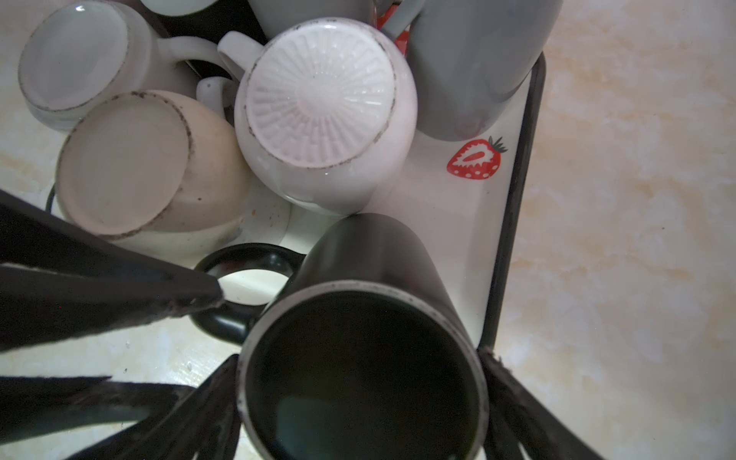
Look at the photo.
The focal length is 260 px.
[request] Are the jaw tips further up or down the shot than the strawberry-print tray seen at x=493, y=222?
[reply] Down
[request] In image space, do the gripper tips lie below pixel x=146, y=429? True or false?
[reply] False
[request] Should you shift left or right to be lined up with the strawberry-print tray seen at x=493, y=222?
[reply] Right
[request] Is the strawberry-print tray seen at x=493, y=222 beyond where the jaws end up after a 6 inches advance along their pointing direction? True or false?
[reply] False
